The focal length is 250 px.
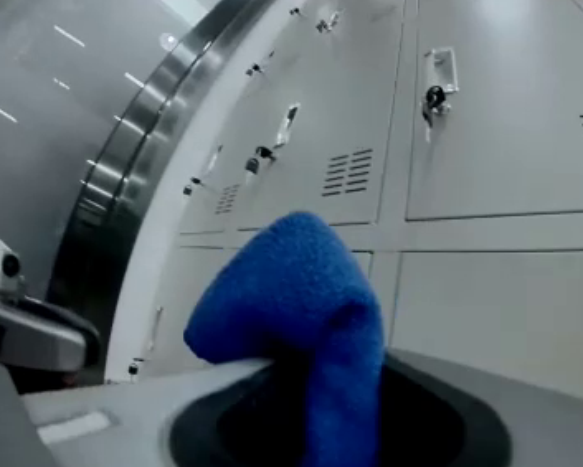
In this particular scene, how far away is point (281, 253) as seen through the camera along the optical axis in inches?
3.73

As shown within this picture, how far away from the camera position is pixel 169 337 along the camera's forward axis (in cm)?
48.2

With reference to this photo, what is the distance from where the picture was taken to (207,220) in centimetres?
54.1

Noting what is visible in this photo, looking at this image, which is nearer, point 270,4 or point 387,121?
point 387,121

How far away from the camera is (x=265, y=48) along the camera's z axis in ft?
2.90

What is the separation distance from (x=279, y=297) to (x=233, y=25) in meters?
1.13

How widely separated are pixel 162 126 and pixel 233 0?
814mm

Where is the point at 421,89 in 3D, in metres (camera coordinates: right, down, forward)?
(0.162, -0.188, 0.264)

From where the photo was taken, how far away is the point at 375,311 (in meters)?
0.09

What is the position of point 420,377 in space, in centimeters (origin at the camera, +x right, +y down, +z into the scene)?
(3.9, 4.6, 6.6)

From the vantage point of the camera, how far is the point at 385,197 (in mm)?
246

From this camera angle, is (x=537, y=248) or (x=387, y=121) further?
(x=387, y=121)

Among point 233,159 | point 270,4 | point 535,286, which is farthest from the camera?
point 270,4

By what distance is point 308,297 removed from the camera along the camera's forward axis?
8.4 centimetres

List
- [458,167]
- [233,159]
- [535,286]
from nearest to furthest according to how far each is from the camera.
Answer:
1. [535,286]
2. [458,167]
3. [233,159]

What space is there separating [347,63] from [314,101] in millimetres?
105

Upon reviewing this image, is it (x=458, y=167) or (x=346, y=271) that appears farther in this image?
(x=458, y=167)

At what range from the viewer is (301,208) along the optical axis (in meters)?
0.33

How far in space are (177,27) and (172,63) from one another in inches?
9.28

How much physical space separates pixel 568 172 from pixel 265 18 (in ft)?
4.05

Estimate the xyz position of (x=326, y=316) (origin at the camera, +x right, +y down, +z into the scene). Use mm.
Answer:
(11, 28, 81)

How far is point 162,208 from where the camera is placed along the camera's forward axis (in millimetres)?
652
